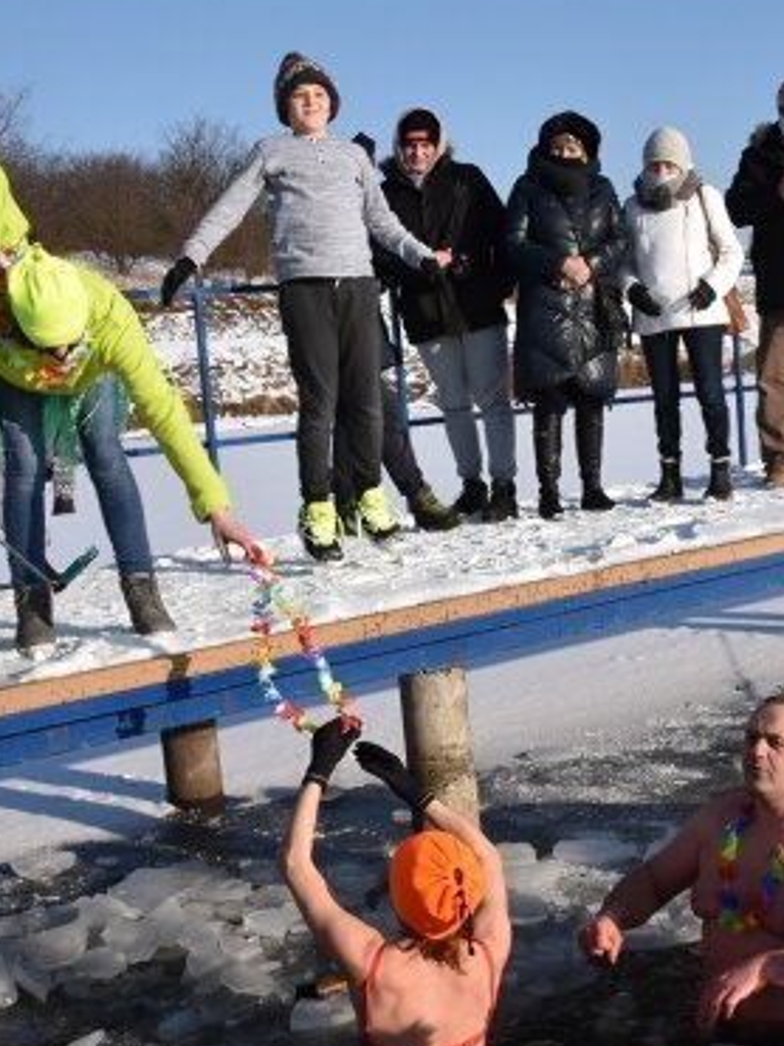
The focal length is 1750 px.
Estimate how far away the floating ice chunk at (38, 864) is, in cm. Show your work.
Opposite edges: (8, 868), (78, 860)
Actual span ≈ 21.8 cm
Span in the image = sqrt((78 - 8)^2 + (868 - 860)^2) = 70 px
Depth = focal length * actual span / span in the image = 1750 * 21.8 / 70 = 545.0 cm
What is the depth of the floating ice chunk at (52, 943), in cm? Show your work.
Opposite edges: (24, 953), (89, 934)
Actual span ≈ 17.7 cm
Span in the image = sqrt((89 - 24)^2 + (953 - 934)^2) = 68 px
Depth = focal length * actual span / span in the image = 1750 * 17.7 / 68 = 455.5 cm
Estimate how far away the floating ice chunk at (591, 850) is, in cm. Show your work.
Opposite edges: (552, 848), (641, 855)
Actual span ≈ 26.8 cm
Span in the image = sqrt((641 - 552)^2 + (855 - 848)^2) = 89 px
Depth = focal length * actual span / span in the image = 1750 * 26.8 / 89 = 527.0 cm
